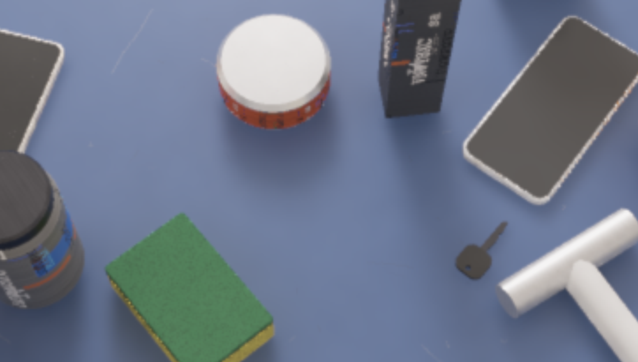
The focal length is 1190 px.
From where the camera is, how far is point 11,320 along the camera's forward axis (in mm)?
829

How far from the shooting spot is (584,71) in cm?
91.1

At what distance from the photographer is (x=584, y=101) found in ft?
2.949

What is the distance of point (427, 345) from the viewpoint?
82.2 cm

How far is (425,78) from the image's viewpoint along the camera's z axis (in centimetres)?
85.4

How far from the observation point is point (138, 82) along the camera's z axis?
91.4 centimetres

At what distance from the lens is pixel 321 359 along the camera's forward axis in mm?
817

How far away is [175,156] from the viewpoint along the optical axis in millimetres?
886
